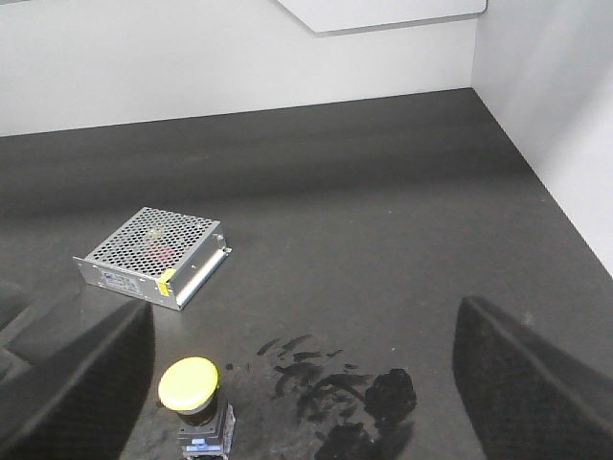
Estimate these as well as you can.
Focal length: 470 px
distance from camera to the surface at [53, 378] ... 8.0 cm.
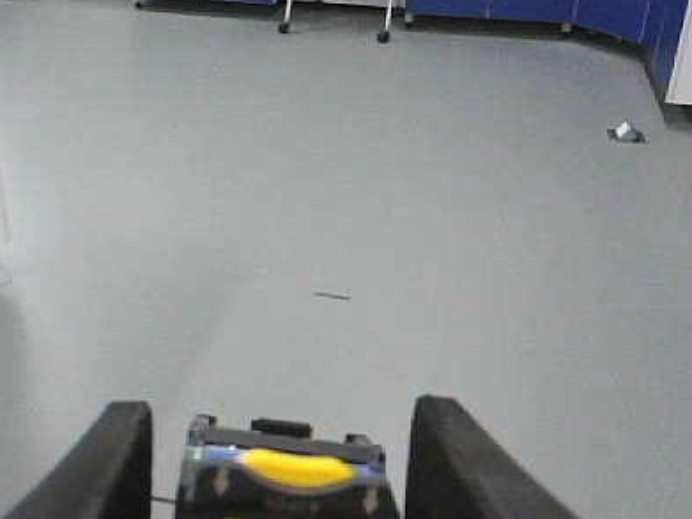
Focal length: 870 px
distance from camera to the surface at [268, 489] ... 10.7 cm.
